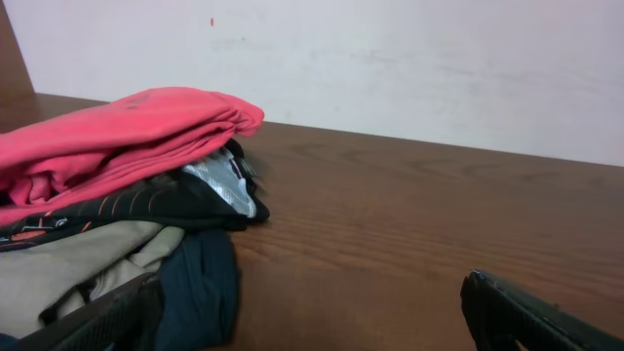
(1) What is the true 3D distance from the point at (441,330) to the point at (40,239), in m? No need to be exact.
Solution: 0.32 meters
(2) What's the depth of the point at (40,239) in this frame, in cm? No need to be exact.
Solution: 21 centimeters
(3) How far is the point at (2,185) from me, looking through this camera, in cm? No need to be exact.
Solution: 21 centimeters
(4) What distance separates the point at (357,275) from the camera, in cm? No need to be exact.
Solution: 32 centimeters
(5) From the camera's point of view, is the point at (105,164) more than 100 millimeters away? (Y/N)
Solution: Y
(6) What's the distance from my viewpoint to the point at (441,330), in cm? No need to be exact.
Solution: 27 centimeters
